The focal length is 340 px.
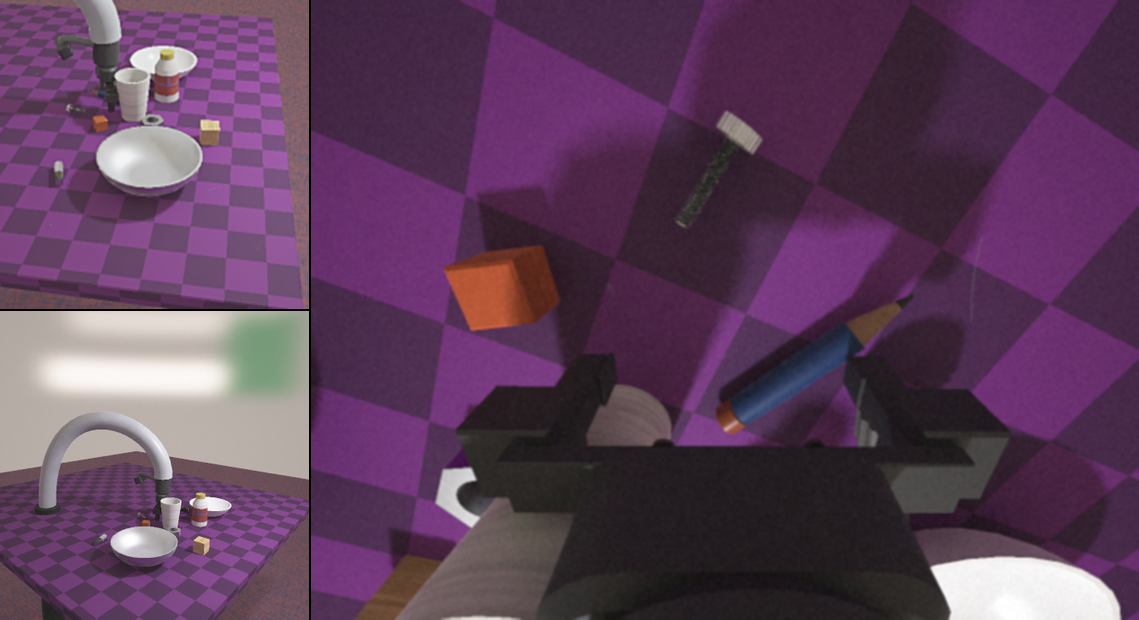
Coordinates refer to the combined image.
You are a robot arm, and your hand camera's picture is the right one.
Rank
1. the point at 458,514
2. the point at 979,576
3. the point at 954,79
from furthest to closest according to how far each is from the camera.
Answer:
the point at 979,576 → the point at 458,514 → the point at 954,79

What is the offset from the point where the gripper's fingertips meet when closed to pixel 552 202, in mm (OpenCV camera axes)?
(-64, -60, -6)

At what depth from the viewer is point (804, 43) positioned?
0.344ft

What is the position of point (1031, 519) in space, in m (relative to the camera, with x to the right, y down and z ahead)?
(0.169, 0.116, 0.191)

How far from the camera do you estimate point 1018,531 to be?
0.638 feet

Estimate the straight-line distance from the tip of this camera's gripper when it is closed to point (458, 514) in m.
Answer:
0.143

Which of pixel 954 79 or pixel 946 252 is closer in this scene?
pixel 954 79

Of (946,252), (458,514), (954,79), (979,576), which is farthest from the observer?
(979,576)

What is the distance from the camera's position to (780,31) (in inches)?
4.08

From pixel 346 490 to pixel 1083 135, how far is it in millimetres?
355

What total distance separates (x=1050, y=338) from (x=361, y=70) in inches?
10.52

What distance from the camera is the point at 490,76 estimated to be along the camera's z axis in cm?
10.7

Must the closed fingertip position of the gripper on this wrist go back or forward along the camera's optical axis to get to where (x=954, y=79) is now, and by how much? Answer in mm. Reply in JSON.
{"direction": "back", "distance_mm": 20}

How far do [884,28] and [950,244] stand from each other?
75 mm

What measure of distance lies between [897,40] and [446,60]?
138 millimetres

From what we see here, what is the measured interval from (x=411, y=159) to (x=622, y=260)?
76 millimetres

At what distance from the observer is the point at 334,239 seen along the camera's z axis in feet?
0.416

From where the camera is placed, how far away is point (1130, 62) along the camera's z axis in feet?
0.352

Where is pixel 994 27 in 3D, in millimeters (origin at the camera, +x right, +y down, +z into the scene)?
(81, -85, 104)

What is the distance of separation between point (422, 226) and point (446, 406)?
3.27 inches

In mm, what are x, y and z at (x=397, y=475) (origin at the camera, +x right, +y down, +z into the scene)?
(-165, 83, 173)

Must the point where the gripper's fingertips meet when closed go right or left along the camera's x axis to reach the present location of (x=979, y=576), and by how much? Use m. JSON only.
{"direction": "right", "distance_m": 0.148}

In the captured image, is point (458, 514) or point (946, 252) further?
point (458, 514)

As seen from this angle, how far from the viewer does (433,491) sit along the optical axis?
0.584 feet

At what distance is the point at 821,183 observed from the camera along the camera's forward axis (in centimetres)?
12.1

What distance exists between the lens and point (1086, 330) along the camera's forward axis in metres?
0.144
